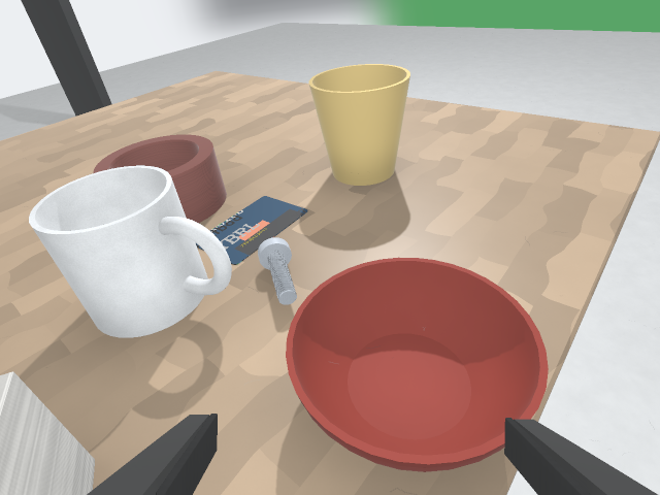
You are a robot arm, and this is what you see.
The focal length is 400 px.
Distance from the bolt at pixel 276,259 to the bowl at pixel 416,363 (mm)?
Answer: 114
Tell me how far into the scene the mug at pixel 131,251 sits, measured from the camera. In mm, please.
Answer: 217
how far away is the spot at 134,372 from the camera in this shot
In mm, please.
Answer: 227
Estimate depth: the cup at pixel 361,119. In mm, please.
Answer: 327
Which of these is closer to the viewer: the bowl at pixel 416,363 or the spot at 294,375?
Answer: spot at 294,375
